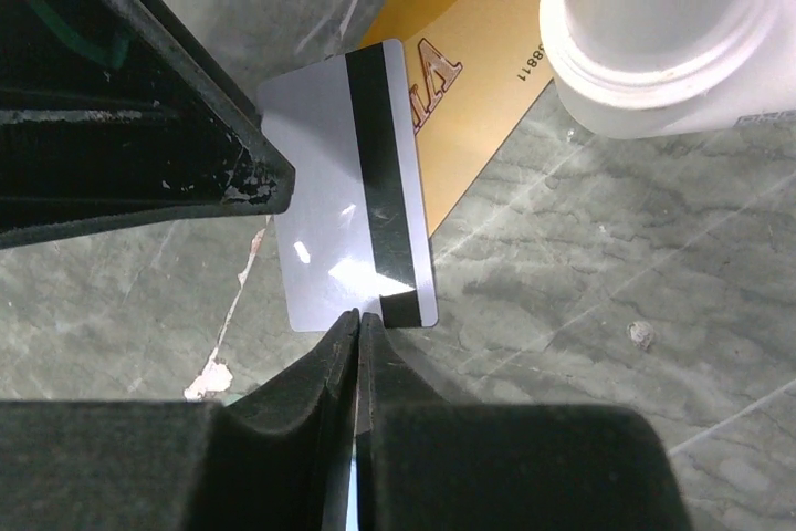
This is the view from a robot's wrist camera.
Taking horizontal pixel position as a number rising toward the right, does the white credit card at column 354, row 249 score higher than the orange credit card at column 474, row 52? No.
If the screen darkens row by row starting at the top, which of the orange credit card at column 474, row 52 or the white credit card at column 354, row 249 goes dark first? The orange credit card.
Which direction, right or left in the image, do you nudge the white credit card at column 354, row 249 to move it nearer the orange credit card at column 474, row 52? Right.
